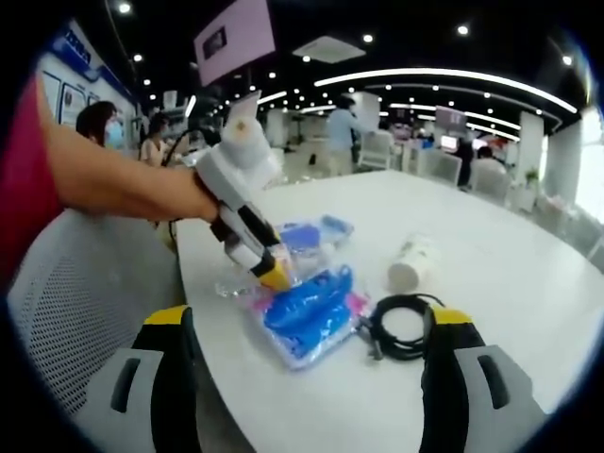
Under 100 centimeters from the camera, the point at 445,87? No.
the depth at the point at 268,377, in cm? About 15.3 centimeters.
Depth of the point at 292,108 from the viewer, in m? That's 4.777 meters.
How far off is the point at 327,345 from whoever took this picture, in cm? It's about 18.2 centimeters away.
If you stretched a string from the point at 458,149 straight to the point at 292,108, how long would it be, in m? Around 4.361 meters.
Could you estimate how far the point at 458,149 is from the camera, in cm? It's 171.6 centimeters away.
